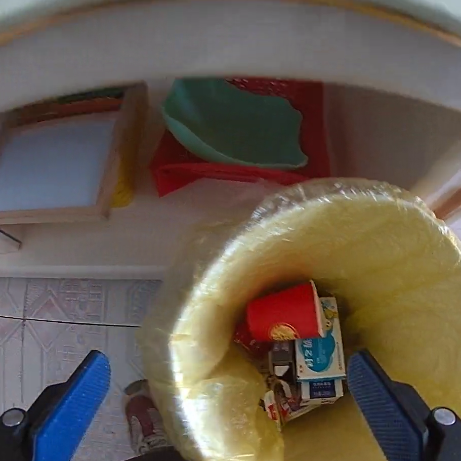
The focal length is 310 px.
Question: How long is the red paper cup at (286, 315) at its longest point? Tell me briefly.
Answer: Measured end to end, the red paper cup at (286, 315) is approximately 3.5 in.

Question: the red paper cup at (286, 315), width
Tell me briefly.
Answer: In reality, the red paper cup at (286, 315) is 2.3 in wide.

